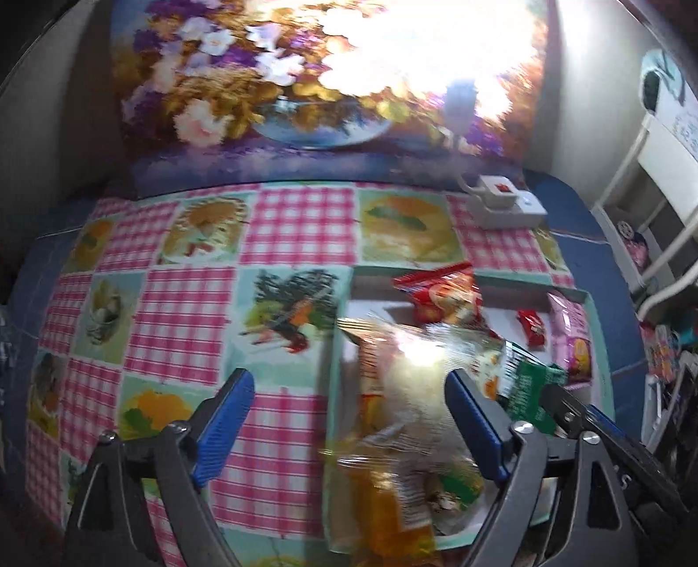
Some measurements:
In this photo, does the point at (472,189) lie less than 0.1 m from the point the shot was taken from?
no
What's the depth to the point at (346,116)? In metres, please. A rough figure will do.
0.28 m
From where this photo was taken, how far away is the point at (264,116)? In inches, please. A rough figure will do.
11 in
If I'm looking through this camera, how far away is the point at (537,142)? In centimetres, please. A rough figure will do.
36 cm
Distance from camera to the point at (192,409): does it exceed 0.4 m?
no
